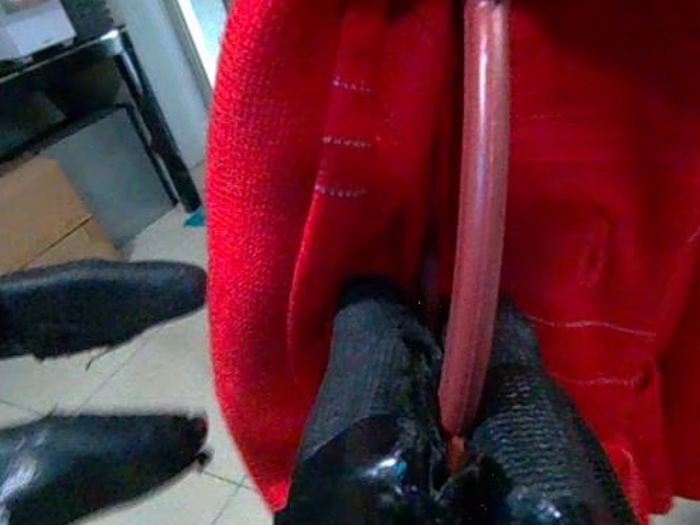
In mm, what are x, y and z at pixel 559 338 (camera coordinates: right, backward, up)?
(38, -103, -14)

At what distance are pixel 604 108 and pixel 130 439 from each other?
0.108 m

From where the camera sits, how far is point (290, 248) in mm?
89

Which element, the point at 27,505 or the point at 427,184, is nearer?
the point at 427,184

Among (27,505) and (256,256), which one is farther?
(27,505)

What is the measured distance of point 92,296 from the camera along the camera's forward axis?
0.579ft

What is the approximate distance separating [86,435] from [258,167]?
7.2 centimetres

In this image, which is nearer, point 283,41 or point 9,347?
point 283,41

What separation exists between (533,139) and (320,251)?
37 mm

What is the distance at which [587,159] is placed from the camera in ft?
0.282

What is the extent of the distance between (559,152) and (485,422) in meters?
0.046

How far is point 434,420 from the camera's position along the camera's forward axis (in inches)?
2.37

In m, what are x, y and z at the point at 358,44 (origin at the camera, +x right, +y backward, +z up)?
(0.001, -0.076, 0.029)

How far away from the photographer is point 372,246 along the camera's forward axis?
0.297 ft

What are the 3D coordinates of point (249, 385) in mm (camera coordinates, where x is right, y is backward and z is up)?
(-19, -109, -23)

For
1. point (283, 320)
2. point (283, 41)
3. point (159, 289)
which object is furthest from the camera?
point (159, 289)

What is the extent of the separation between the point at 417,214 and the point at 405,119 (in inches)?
0.60

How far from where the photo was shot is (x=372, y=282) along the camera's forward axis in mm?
90

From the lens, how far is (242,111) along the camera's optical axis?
8.0 cm

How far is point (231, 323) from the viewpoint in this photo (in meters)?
0.100

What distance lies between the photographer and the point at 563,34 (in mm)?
78

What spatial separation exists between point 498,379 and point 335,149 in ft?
0.128

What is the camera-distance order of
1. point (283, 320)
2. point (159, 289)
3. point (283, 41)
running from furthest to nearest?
point (159, 289) → point (283, 320) → point (283, 41)
